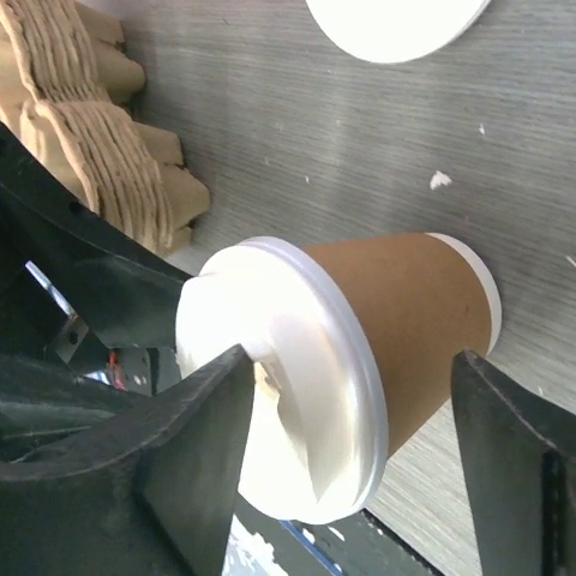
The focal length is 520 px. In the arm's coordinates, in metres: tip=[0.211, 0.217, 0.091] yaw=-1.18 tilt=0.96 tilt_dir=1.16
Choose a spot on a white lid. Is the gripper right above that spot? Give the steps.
White lid: at (264, 300)
Spot straight below the gripper: (351, 357)
Offset right in the image ≈ -0.009 m
Offset up in the image ≈ 0.019 m
Image right, in the arm's axes = (cos(yaw), sin(yaw)) = (cos(-1.18), sin(-1.18)) = (0.381, -0.925)
Image up, in the arm's axes = (-sin(yaw), cos(yaw)) = (0.925, 0.381)
Move = offset right · image right + offset up · image up = -0.009 · (0.381, -0.925) + 0.019 · (0.925, 0.381) = (0.014, 0.016) m
Target = tip + move = (0.211, 0.217) + (0.014, 0.016) = (0.225, 0.233) m
Length of the move = √(0.014² + 0.016²) = 0.021 m
Lined up (within 0.02 m)? 0.021 ≥ 0.02, so no
